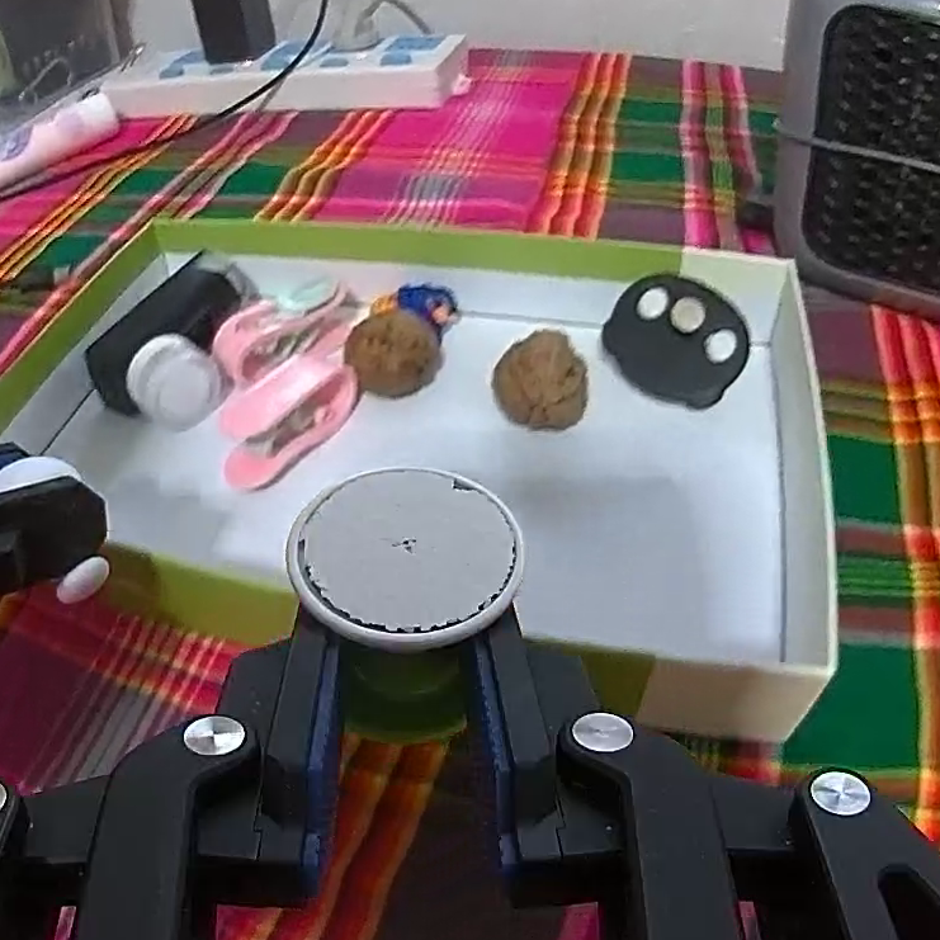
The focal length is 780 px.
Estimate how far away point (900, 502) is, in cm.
19.3
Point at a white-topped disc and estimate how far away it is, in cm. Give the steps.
Position in the image: (404, 558)
Endpoints: (287, 559), (524, 559)
Apparent span = 524 - 287 = 237 px
Physical span ≈ 3.3 cm
Distance from the camera = focal length * physical span / apparent span = 780 * 3.3 / 237 = 10.9 cm
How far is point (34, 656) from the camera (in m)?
0.192
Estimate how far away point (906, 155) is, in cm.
21.4
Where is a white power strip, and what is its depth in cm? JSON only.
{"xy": [411, 72], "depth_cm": 42.8}
